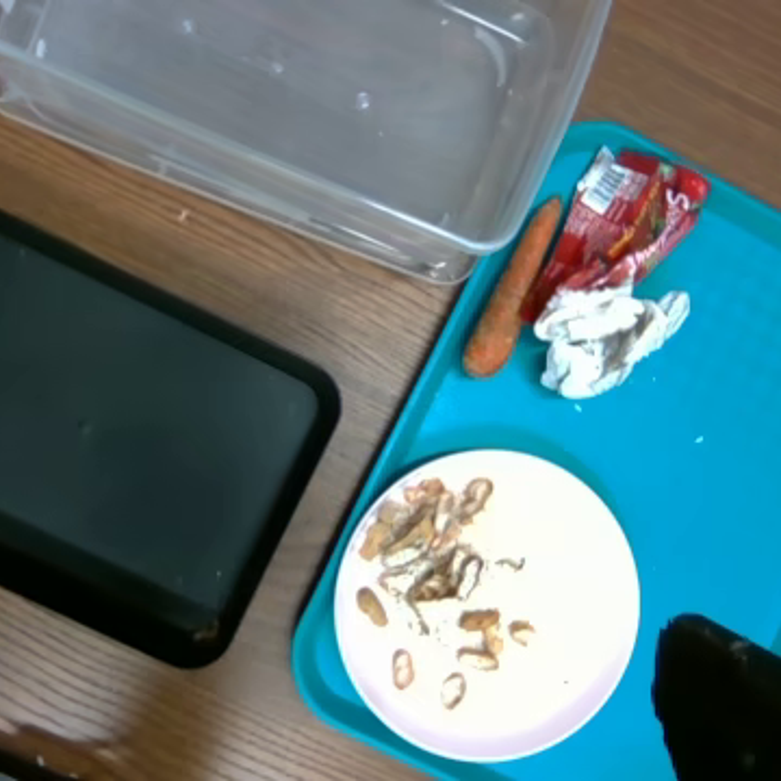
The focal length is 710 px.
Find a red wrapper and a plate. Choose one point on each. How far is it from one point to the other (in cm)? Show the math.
Red wrapper: pixel (632, 218), depth ~ 43.8 cm
Plate: pixel (530, 701), depth ~ 43.4 cm
Difference across the image ~ 30.7 cm
Depth difference = 43.8 - 43.4 = 0.4 cm
Distance = sqrt(difference across the image**2 + depth difference**2) = sqrt(30.7**2 + 0.4**2) = 30.7 cm
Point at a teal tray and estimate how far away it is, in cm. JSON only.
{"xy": [738, 452], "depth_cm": 45.5}
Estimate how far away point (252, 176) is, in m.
0.375
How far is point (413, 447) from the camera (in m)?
0.440
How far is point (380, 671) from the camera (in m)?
0.428
